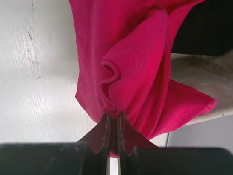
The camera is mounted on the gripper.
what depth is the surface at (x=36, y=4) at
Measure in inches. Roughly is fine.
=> 10
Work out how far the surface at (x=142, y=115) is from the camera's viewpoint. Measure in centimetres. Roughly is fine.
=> 16
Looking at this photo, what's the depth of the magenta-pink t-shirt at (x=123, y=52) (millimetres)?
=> 139
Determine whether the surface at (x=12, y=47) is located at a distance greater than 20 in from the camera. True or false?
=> False.
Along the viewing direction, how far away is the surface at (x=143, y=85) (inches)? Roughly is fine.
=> 6
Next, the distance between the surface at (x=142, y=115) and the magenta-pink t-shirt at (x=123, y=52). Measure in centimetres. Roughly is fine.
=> 6
